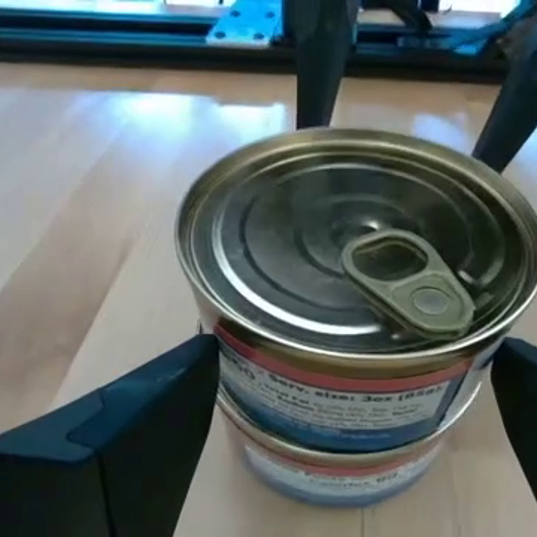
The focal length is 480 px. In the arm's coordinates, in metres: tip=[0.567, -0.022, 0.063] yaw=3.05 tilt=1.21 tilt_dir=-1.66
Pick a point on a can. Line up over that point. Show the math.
Can: pixel (360, 240)
Going straight down, the gripper lands at: (357, 357)
Gap right in the picture ≈ 0.001 m
Gap up in the picture ≈ 0.016 m
Picture right, in the arm's axes = (cos(yaw), sin(yaw)) = (cos(3.05), sin(3.05)) = (-0.996, 0.091)
Picture up, in the arm's axes = (-sin(yaw), cos(yaw)) = (-0.091, -0.996)
Move = gap right × picture right + gap up × picture up = 0.001 × (-0.996, 0.091) + 0.016 × (-0.091, -0.996) = (-0.002, -0.016) m
Goal = tip + move = (0.567, -0.022) + (-0.002, -0.016) = (0.565, -0.038) m
Length of the move = √((-0.002)² + (-0.016)²) = 0.016 m
Lined up to begin with (within 0.02 m)? 0.016 < 0.02, so yes
